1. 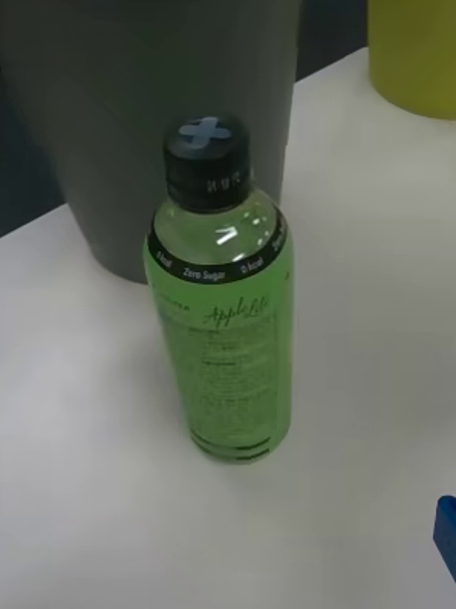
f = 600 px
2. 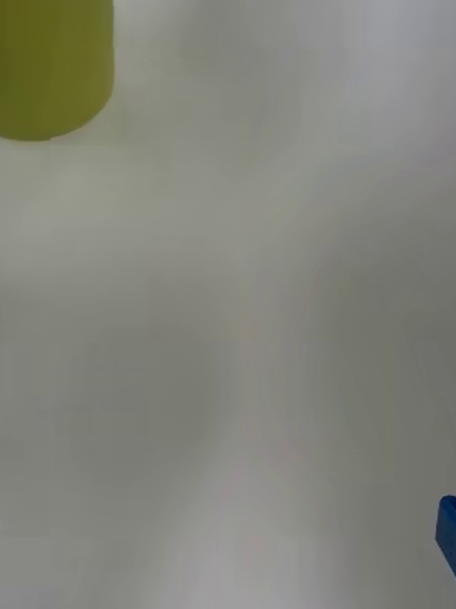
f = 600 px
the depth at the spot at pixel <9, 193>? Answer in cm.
54.4
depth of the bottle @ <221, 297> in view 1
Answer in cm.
23.1
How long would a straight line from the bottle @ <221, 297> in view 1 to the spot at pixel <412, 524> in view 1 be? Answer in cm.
18.2
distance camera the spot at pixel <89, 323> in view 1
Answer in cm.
42.7
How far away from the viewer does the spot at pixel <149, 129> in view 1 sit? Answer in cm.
33.1
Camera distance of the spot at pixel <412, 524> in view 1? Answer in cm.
31.9
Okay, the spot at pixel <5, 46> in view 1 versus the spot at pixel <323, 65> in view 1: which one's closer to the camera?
spot at pixel <5, 46> in view 1
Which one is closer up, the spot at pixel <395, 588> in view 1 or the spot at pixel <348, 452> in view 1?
spot at pixel <395, 588> in view 1
